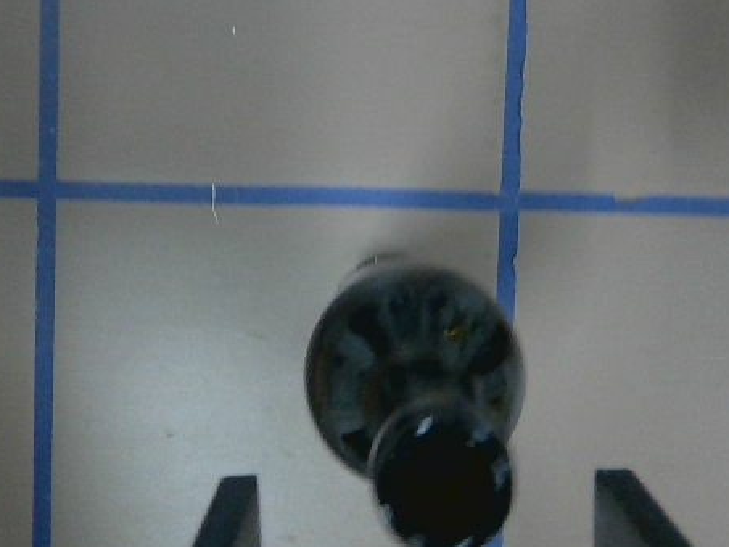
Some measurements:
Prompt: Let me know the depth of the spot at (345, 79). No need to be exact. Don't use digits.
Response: Thirty-eight centimetres.

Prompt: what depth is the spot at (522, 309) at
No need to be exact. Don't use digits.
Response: Thirty-nine centimetres.

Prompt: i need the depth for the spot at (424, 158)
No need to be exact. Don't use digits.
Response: Thirty-eight centimetres.

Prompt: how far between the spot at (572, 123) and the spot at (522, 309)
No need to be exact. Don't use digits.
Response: Ten centimetres.

